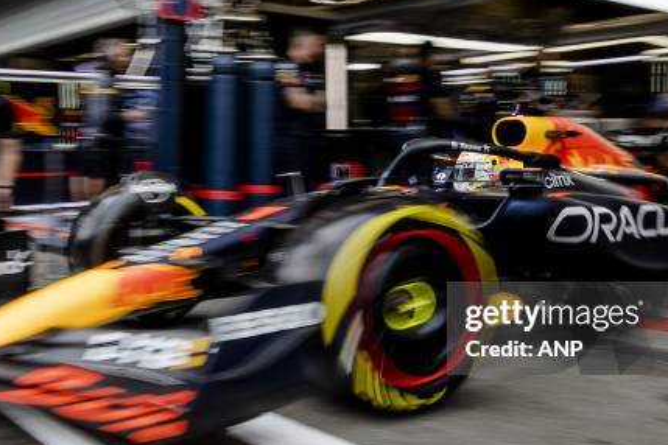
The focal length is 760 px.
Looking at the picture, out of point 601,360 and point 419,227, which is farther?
point 601,360

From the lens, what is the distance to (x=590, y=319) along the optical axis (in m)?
4.24

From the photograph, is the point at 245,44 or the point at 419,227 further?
the point at 245,44

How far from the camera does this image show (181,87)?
6.83 m

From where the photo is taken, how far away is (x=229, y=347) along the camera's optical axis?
8.49 feet

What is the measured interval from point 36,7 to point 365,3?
677 cm

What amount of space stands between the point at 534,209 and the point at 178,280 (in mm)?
1760

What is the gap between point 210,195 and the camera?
21.8 ft

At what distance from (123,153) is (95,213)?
9.18 ft

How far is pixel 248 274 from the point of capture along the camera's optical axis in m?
3.48

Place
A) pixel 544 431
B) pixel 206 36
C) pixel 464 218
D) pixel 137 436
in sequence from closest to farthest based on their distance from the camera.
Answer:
pixel 137 436 < pixel 544 431 < pixel 464 218 < pixel 206 36

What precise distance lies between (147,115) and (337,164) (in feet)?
6.40

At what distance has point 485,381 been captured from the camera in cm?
369

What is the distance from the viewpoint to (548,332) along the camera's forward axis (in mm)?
4190

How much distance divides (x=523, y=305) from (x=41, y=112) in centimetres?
838

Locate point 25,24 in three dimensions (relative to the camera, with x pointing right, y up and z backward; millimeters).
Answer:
(-5947, 3834, -14919)

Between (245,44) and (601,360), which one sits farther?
(245,44)

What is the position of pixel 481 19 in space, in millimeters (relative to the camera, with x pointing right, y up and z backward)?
(2036, 2796, -10402)

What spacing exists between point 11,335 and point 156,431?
84cm

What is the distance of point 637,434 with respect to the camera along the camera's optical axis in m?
3.01

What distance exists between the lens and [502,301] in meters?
3.56

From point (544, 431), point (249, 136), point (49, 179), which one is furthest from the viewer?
point (49, 179)

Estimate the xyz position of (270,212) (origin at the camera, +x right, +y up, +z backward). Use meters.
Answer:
(-0.29, 0.05, -3.51)
